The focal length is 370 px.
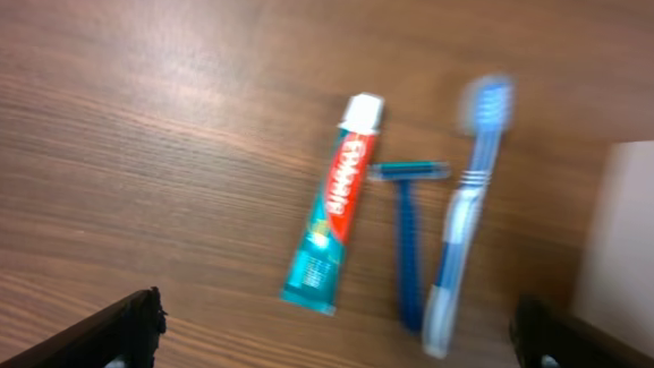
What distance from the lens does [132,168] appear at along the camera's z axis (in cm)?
25.8

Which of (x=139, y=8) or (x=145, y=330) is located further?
(x=139, y=8)

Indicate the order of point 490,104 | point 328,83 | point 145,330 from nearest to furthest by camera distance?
point 145,330 < point 490,104 < point 328,83

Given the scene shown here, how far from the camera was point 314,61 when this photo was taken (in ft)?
0.815

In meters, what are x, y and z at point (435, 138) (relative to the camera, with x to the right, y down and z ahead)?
(0.074, -0.031, 0.248)

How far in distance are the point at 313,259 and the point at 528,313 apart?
168 millimetres

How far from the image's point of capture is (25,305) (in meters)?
0.267

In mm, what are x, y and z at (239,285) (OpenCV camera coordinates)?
(-61, 71, 260)

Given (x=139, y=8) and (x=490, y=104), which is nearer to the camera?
(x=490, y=104)

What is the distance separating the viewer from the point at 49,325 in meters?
0.268

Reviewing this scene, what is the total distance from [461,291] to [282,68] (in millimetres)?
197

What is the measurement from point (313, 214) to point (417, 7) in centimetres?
15.6

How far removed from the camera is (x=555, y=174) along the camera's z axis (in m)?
0.246

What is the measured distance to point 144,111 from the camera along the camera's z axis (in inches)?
10.05

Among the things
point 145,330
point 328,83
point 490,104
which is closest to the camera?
point 145,330

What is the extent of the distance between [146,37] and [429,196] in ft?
0.726

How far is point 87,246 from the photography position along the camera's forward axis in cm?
26.3

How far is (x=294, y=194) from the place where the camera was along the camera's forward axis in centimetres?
25.4

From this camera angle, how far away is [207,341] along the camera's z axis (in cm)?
26.3

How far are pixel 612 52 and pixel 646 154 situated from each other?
2.99 inches

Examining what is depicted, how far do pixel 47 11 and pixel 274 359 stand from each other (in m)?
0.287

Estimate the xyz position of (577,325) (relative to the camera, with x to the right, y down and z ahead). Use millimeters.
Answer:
(50, 28, 71)

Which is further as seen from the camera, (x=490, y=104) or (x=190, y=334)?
(x=190, y=334)
